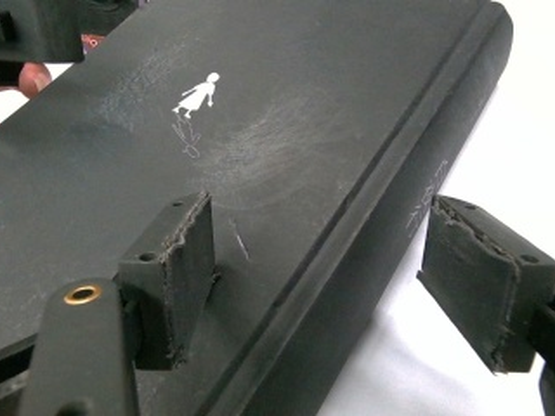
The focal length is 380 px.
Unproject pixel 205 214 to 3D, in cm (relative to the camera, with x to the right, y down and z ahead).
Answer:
(-1.7, 0.1, 9.1)

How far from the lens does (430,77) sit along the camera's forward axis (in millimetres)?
137

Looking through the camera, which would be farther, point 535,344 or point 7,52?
point 7,52

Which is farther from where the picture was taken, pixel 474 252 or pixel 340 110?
pixel 340 110

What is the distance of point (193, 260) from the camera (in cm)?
8.2

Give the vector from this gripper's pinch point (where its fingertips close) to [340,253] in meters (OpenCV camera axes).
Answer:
(0.007, 0.007, 0.001)

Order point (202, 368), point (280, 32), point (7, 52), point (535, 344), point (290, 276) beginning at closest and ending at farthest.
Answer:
point (535, 344) < point (202, 368) < point (290, 276) < point (7, 52) < point (280, 32)

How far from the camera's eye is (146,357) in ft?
0.233

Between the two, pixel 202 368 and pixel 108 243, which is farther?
pixel 108 243

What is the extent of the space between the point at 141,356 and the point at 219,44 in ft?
0.467

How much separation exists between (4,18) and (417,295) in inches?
6.73

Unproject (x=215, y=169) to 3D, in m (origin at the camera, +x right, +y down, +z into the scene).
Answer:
(-0.023, -0.014, 0.140)

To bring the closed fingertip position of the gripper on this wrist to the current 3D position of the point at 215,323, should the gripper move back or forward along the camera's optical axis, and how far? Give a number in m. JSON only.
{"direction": "back", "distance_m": 0.020}

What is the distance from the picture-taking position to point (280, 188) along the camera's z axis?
0.129 metres

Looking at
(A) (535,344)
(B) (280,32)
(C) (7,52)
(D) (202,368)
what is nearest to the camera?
(A) (535,344)

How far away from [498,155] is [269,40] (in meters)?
0.110

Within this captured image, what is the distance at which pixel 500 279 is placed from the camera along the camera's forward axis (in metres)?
0.069

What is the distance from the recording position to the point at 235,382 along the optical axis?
0.333 ft

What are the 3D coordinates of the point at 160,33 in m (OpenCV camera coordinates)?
(-0.056, -0.084, 0.182)

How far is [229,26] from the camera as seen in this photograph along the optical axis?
6.86 inches

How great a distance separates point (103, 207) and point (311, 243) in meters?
0.082

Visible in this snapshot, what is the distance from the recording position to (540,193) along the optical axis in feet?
0.464

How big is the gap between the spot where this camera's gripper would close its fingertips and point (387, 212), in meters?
0.027

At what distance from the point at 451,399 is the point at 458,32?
5.25 inches

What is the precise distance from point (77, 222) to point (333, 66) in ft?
0.381

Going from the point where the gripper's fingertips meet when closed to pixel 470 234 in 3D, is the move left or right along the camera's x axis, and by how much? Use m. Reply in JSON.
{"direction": "right", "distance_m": 0.029}

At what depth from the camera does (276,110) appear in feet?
0.480
